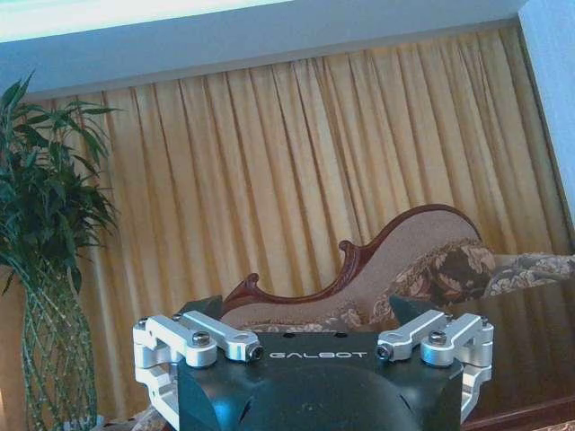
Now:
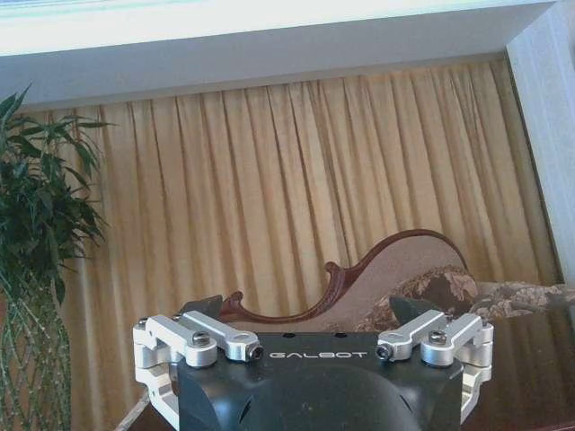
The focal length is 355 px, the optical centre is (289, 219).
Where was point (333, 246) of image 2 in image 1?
[346, 225]
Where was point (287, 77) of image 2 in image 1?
[291, 55]
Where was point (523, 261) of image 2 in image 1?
[536, 233]
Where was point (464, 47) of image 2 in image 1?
[474, 14]
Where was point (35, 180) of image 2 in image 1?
[44, 169]
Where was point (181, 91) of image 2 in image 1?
[184, 73]
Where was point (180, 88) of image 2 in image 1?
[183, 70]
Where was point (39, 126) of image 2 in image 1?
[45, 114]
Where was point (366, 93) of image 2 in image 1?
[372, 68]
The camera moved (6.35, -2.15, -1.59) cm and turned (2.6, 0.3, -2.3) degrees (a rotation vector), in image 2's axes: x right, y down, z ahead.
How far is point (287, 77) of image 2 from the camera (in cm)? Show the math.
In image 1: (291, 55)
Lens distortion: small
With the camera's turn undone = (291, 55) rotated by (-2.6, -0.3, 2.3) degrees = (295, 74)
Shift in x = 295 - 287 = 8 px, too small to triangulate
Estimated depth ~ 256.1 cm
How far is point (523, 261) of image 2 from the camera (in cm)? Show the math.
In image 1: (536, 233)
Lens distortion: small
With the camera's turn undone = (536, 233) rotated by (-2.6, -0.3, 2.3) degrees = (533, 259)
Shift in x = 533 - 523 = 10 px
Pixels from centre = 533 - 289 = 244 px
Depth = (focal length * move right - pixels from centre * move ahead) / shift = (355 * 6.35 - 244 * (-1.59)) / 10 = (2254.25 - (-387.96)) / 10 = 2642.21 / 10 = 264.2 cm
